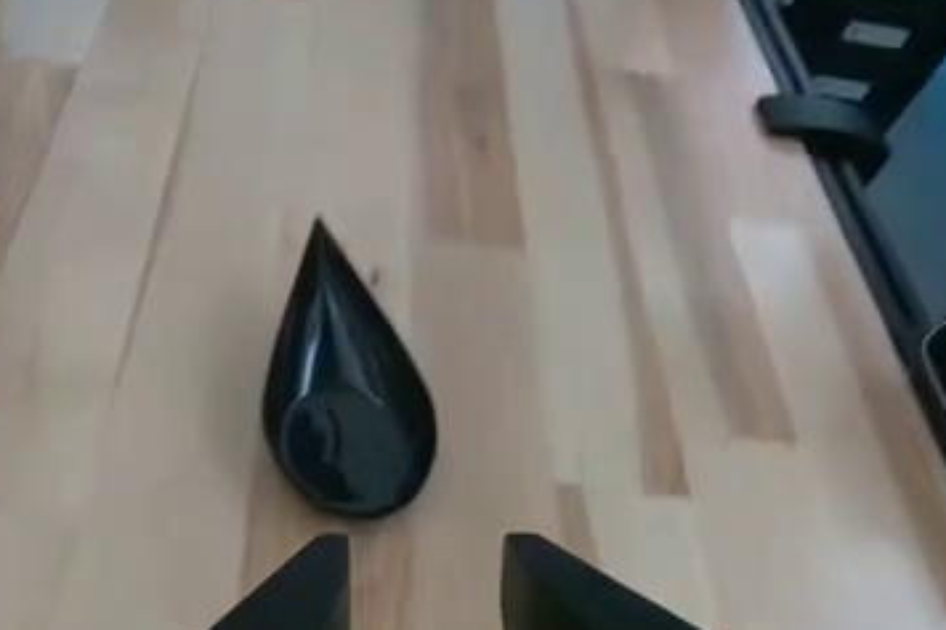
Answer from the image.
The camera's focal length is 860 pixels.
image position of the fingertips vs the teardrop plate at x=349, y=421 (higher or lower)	lower
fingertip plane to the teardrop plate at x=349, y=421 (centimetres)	13.8
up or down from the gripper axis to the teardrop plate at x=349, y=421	down
